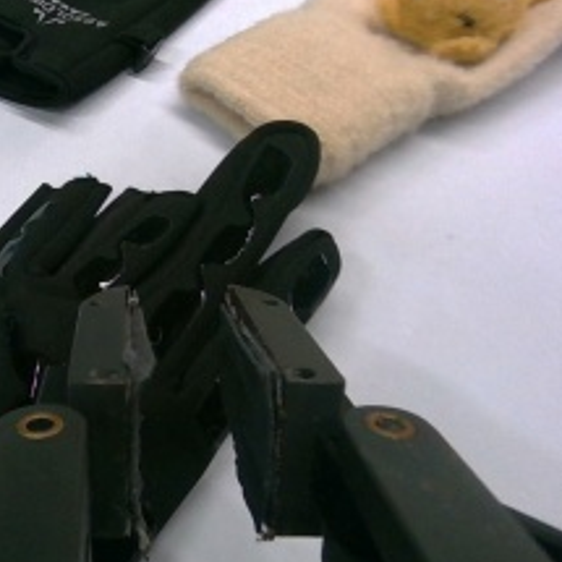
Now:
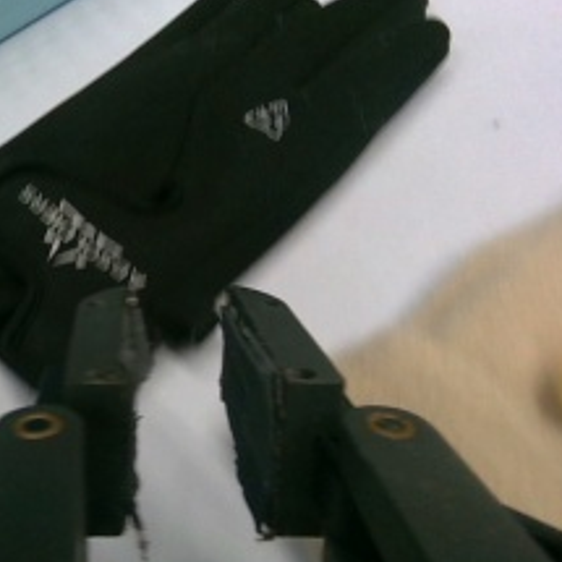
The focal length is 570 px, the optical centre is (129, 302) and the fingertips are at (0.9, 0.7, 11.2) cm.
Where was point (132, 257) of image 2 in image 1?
[96, 16]
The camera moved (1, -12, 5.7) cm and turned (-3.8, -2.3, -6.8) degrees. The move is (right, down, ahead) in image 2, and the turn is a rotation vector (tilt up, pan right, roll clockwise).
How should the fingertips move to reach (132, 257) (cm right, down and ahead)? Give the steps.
Same point in image 1: (96, 16)
Lens distortion: small
Without the rotation = (96, 16) rotated by (3.8, 2.3, 6.8) degrees = (156, -33)
Parallax in y = -33 - 257 = -290 px
Pixels from centre = -33 - 302 = -335 px
Depth = (focal length * move down - pixels from centre * move ahead) / parallax = (570 * (-12) - (-335) * 5.7) / (-290) = (-6840 - (-1909.5)) / (-290) = -4930.5 / (-290) = 17.0 cm
Right of the camera = (x - centre x) * depth / focal length = (132 - 129) * 17.0 / 570 = 0.1 cm
Down from the camera = (y - centre y) * depth / focal length = (257 - 302) * 17.0 / 570 = -1.3 cm
Offset = (right, down, depth) - fingertips = (0.1, -1.3, 17.0) - (0.9, 0.7, 11.2) = (-0.8, -2.0, 5.8) cm
Between the fingers? no
